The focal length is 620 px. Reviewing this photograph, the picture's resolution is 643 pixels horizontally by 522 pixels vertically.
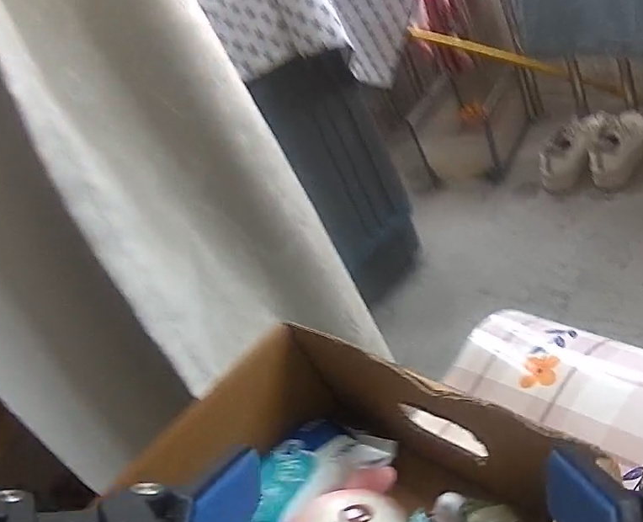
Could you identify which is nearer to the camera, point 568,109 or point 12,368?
point 12,368

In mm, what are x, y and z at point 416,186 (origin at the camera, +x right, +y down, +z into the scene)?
(240, -193, 1602)

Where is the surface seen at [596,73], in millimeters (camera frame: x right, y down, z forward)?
(683, -490, 1448)

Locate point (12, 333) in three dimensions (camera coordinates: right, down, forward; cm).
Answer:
(-40.9, 8.7, 75.4)

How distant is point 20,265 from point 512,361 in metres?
0.596

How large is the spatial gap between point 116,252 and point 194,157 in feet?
0.584

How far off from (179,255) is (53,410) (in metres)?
0.284

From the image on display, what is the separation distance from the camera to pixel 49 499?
0.949 metres

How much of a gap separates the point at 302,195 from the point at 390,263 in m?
0.417

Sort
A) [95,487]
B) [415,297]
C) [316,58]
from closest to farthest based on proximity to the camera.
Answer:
[95,487]
[316,58]
[415,297]

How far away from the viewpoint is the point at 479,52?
4.904 feet

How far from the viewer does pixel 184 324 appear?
0.766 m

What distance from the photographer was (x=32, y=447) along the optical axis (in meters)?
0.881

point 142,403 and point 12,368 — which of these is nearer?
point 12,368

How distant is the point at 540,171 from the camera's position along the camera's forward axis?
1.366 meters

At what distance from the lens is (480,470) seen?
406 millimetres

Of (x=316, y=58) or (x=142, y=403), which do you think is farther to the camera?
(x=316, y=58)

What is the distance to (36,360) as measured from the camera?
778 mm

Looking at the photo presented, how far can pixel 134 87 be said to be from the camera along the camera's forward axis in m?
0.731

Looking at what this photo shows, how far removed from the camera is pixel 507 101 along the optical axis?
5.159 feet

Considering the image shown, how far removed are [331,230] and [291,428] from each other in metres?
0.674

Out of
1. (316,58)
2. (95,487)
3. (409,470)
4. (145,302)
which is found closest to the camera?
(409,470)

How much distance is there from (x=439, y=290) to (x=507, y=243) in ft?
0.601
